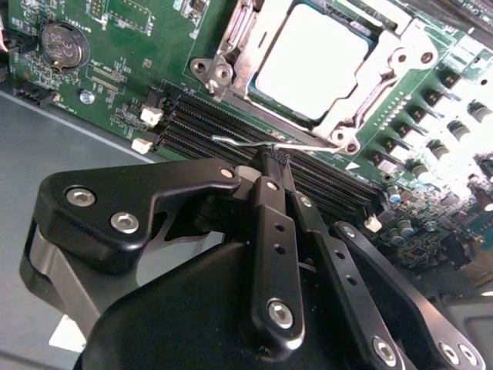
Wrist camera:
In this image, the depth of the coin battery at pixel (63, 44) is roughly 15.1 cm.
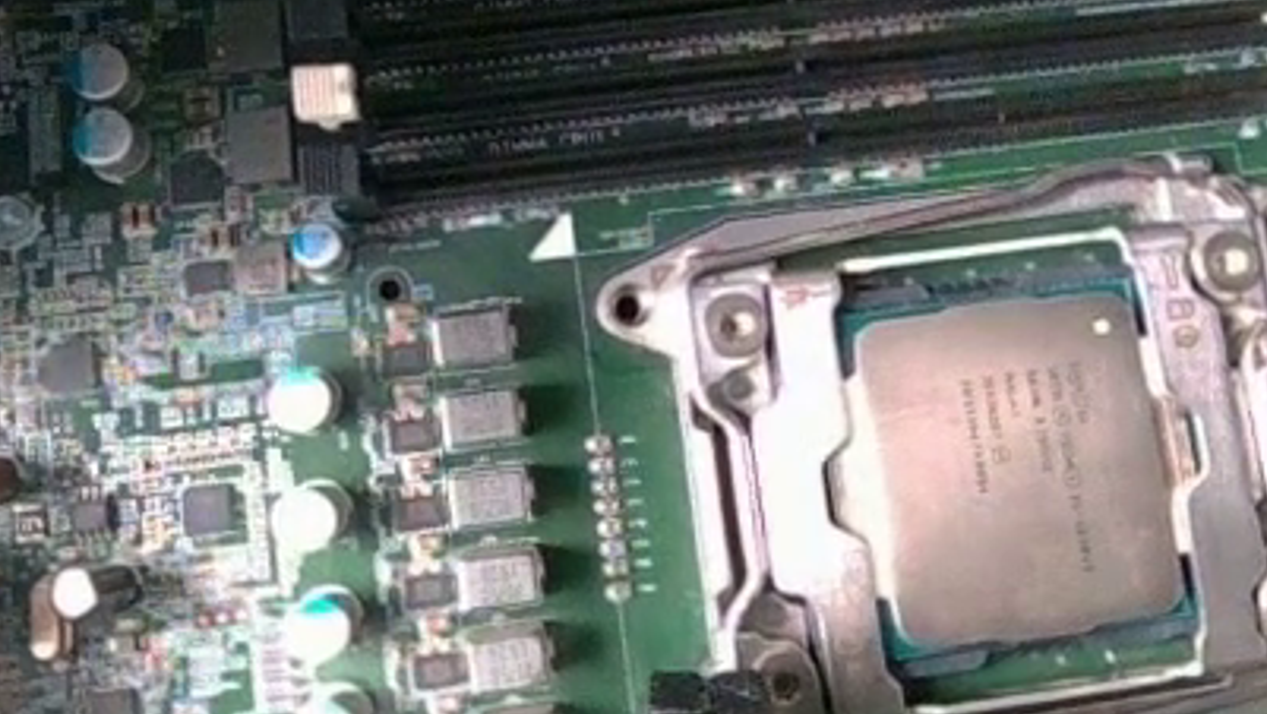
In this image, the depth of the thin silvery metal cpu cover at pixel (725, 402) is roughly 16.5 cm.
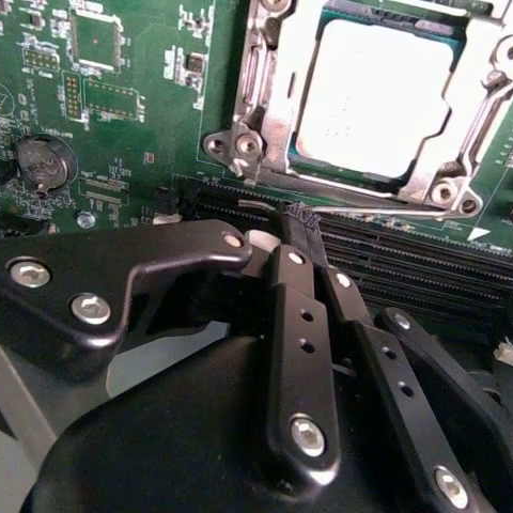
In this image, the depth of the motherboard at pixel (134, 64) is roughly 14.3 cm.
